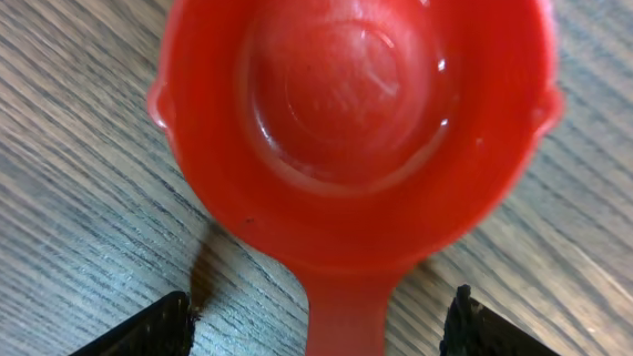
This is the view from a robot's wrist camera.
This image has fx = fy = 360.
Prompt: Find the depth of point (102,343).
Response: 6.6 cm

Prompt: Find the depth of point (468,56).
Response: 8.0 cm

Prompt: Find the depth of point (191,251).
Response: 9.8 cm

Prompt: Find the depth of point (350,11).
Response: 8.5 cm

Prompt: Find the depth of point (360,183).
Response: 9.2 cm

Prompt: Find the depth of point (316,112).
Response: 8.9 cm

